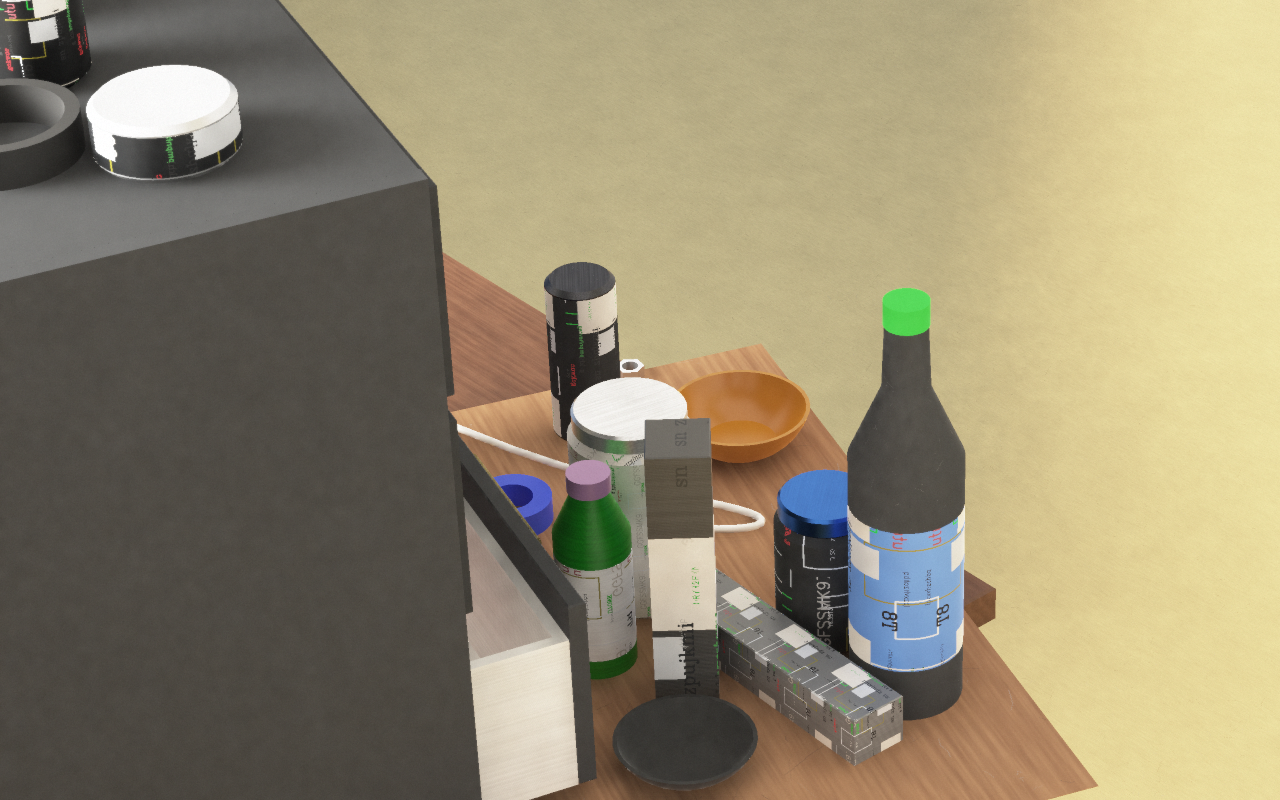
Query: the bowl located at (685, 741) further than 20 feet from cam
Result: No.
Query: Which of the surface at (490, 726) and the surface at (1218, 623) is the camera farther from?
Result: The surface at (1218, 623).
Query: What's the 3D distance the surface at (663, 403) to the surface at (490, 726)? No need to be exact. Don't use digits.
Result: One foot.
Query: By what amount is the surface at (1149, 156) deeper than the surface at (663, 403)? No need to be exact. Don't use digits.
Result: Seven feet.
